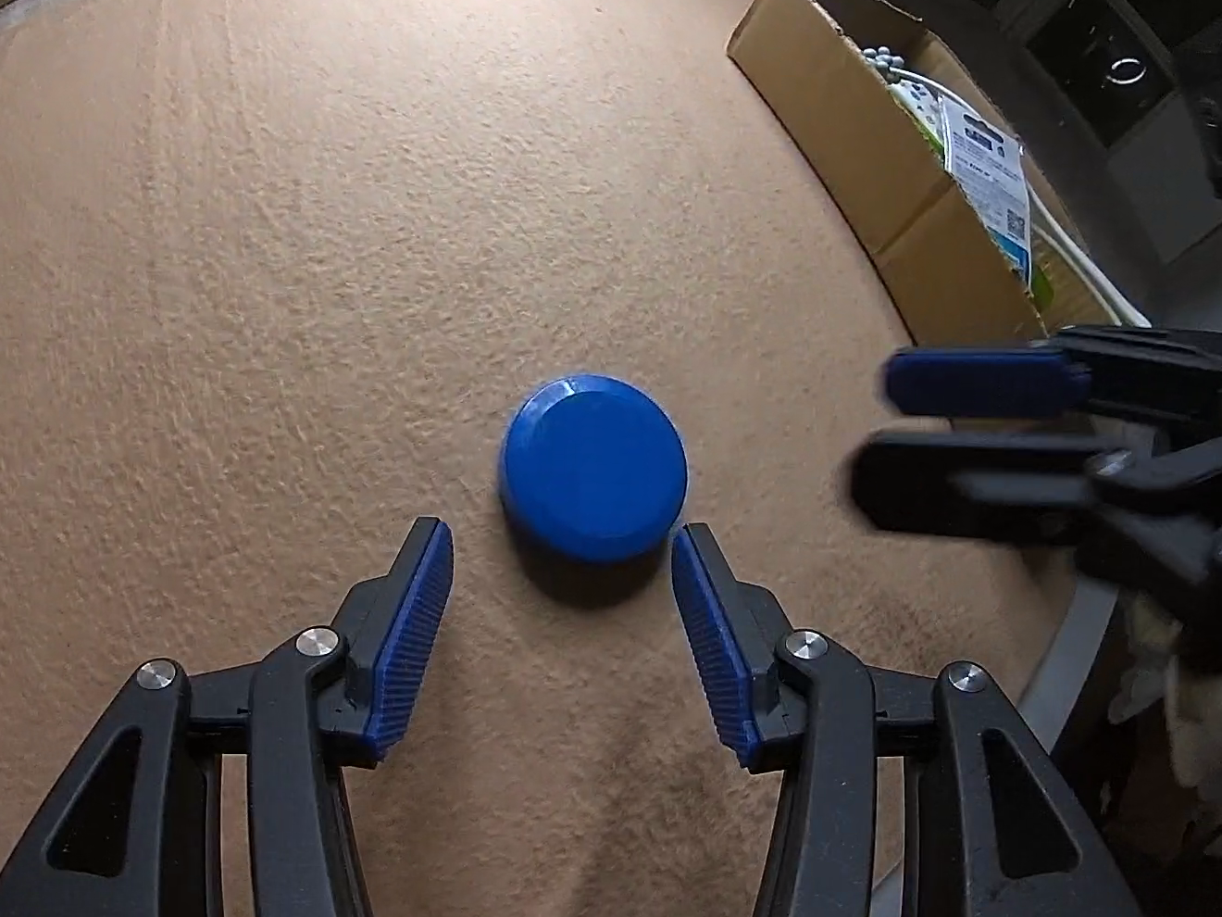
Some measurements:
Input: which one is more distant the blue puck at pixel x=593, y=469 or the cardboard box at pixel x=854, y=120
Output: The cardboard box
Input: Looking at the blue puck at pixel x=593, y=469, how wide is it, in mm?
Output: 49mm
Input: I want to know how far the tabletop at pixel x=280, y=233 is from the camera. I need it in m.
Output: 0.157m
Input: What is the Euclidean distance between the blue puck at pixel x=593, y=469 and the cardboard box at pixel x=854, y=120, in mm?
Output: 202mm
